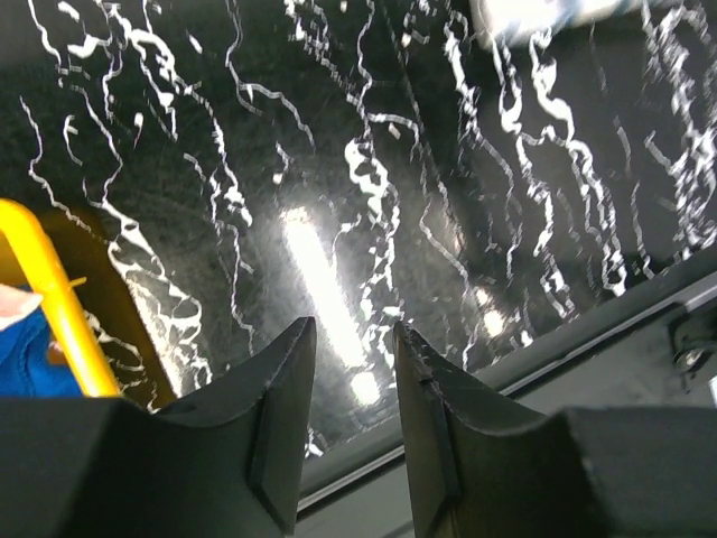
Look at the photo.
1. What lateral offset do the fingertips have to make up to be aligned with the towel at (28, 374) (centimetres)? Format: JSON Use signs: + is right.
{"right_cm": -16.7}
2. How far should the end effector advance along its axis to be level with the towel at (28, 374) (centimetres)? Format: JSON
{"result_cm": 2.0}
